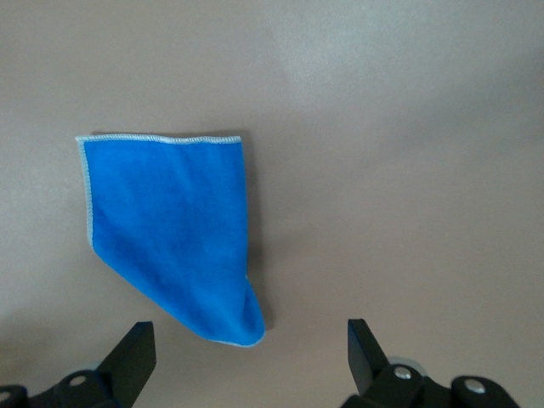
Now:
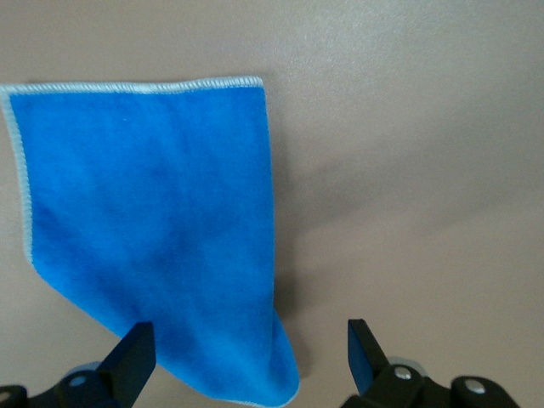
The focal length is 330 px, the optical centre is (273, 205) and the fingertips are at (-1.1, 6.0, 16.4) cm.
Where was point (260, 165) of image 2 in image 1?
[238, 190]
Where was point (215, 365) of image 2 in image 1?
[208, 316]
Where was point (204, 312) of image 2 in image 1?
[201, 281]
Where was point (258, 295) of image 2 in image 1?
[236, 271]
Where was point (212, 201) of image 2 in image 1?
[208, 209]
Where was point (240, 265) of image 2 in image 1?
[225, 251]
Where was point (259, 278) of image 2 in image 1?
[236, 260]
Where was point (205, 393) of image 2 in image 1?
[202, 335]
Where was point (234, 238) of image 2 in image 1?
[221, 234]
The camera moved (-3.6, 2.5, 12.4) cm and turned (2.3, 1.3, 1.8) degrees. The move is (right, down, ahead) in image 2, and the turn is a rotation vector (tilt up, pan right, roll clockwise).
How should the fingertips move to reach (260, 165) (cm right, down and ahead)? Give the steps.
Same point in image 1: (238, 190)
Lens distortion: small
With the camera's turn undone = (238, 190) rotated by (-2.3, -1.3, -1.8) degrees = (230, 204)
Shift in y = 204 - 165 = 39 px
Pixels from centre = 204 - 205 = -1 px
Depth = (focal length × move down - pixels from centre × move ahead) / shift = (330 × 2.5 - (-1) × 12.4) / 39 = (825 - (-12.4)) / 39 = 837.4 / 39 = 21.5 cm
Right of the camera = (x - centre x) × depth / focal length = (260 - 273) × 21.5 / 330 = -0.8 cm
Down from the camera = (y - centre y) × depth / focal length = (165 - 205) × 21.5 / 330 = -2.6 cm
From the fingertips = (right, down, depth) - fingertips = (-0.8, -2.6, 21.5) - (-1.1, 6.0, 16.4) = (0.3, -8.6, 5.1) cm
Between the fingers? no
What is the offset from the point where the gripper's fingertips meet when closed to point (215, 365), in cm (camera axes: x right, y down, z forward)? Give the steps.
Same point in image 1: (208, 316)
Lens distortion: small
With the camera's turn undone = (208, 316) rotated by (-2.3, -1.3, -1.8) degrees = (203, 334)
Shift in y = 334 - 365 = -31 px
Pixels from centre = 334 - 205 = 129 px
Depth = (focal length × move down - pixels from centre × move ahead) / shift = (330 × 2.5 - 129 × 12.4) / (-31) = (825 - 1599.6) / (-31) = -774.6 / (-31) = 25.0 cm
Right of the camera = (x - centre x) × depth / focal length = (215 - 273) × 25.0 / 330 = -4.4 cm
Down from the camera = (y - centre y) × depth / focal length = (365 - 205) × 25.0 / 330 = 12.1 cm
From the fingertips = (right, down, depth) - fingertips = (-4.4, 12.1, 25.0) - (-1.1, 6.0, 16.4) = (-3.3, 6.1, 8.6) cm
Between the fingers? no
